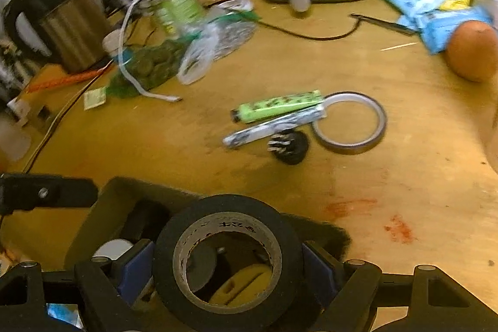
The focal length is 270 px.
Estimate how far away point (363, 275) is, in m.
0.081
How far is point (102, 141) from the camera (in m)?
0.352
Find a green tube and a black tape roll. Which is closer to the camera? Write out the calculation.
Green tube: pixel (278, 105), depth: about 27.8 cm
Black tape roll: pixel (218, 213), depth: about 12.7 cm
Depths: 12.7 < 27.8
Closer: black tape roll
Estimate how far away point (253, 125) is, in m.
0.290
